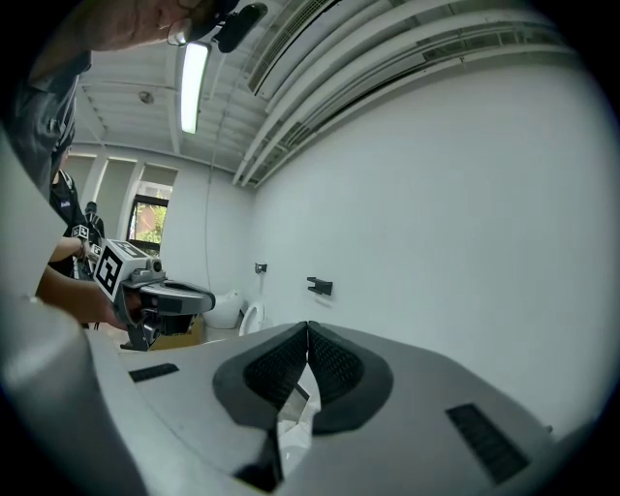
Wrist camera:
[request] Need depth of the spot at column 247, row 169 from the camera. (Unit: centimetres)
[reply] 204.8 cm
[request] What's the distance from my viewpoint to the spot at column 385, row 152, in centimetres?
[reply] 73.7 cm
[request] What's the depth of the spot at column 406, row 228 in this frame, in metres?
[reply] 0.624 m
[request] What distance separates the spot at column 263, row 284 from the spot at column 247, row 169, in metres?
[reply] 1.784 m
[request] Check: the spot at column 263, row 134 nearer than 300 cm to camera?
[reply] Yes
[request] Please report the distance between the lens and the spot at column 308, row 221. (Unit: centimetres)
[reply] 123.1 cm
